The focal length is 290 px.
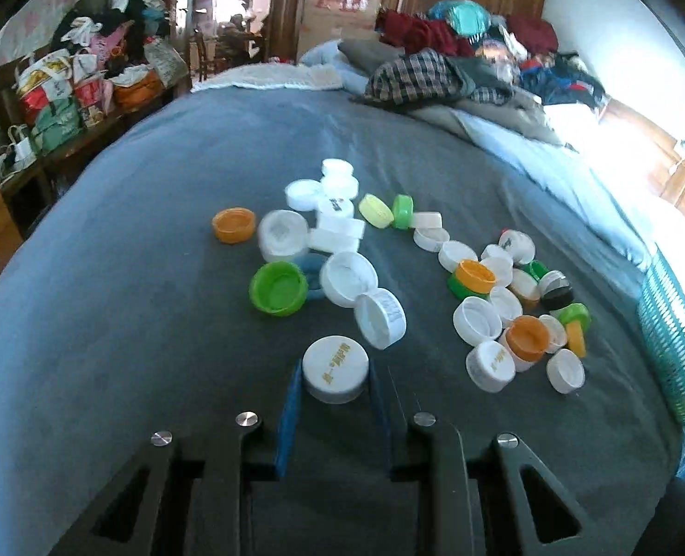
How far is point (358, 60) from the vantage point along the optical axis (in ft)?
2.077

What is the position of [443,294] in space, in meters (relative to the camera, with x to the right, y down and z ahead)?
(0.068, 0.011, 0.183)

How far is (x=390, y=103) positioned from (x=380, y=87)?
0.061 m

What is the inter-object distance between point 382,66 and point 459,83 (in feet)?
0.657

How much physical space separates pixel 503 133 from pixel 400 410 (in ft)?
2.280

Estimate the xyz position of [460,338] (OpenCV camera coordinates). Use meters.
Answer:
(0.071, 0.035, 0.158)

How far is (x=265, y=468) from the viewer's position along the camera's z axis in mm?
60

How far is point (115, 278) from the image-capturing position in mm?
143

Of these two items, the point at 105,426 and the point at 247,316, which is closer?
the point at 105,426

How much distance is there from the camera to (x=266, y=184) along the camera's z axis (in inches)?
9.53

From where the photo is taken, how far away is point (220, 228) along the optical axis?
0.182 metres

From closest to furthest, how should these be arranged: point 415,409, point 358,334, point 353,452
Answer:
1. point 415,409
2. point 353,452
3. point 358,334

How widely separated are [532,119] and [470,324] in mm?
822

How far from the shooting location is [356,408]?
0.119 m

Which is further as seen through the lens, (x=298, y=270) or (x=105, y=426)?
(x=298, y=270)

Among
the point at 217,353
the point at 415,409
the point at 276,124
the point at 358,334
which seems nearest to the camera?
the point at 415,409

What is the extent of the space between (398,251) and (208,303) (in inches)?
5.35

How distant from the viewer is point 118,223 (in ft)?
0.584

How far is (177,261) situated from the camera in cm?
16.3

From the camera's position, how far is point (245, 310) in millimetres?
147

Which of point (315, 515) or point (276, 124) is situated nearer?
point (315, 515)

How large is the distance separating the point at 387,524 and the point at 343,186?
232 millimetres

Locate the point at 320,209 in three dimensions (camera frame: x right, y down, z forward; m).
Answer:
(-0.016, -0.052, 0.208)
